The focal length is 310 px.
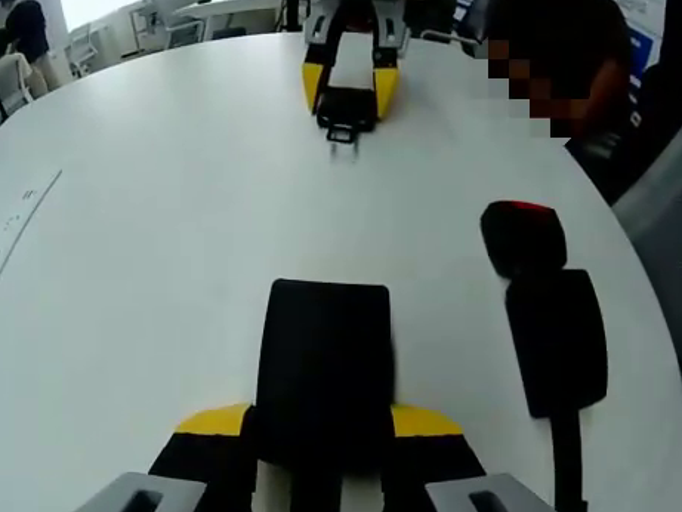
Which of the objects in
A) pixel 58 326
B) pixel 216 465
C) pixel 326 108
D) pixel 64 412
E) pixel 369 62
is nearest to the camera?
pixel 216 465

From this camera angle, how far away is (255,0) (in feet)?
3.95

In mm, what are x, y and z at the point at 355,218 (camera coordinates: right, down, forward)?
(9, -24, 195)

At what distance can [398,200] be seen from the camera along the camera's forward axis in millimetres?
207

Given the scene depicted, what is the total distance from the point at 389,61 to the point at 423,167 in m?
0.10

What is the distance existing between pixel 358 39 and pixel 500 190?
42.6cm

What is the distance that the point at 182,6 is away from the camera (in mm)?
1326

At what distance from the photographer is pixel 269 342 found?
107 mm

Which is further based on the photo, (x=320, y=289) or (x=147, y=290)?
(x=147, y=290)

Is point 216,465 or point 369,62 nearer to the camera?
point 216,465

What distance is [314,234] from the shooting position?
0.18 meters

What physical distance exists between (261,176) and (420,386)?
17.2 cm

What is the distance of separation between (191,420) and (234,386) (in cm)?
4.8

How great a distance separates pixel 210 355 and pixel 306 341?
2.39 inches

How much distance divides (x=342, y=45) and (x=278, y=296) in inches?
19.11

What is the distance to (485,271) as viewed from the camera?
0.18 metres

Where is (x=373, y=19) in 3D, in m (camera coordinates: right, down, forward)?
(0.038, -0.230, 0.242)

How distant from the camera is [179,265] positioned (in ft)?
0.55

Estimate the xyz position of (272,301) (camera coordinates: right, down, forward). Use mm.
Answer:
(-26, 17, 116)

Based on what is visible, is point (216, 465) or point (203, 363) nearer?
point (216, 465)

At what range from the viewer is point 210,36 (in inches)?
57.50

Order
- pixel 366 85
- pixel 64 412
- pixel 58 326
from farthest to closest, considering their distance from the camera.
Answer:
pixel 366 85 → pixel 58 326 → pixel 64 412

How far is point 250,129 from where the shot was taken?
256 mm
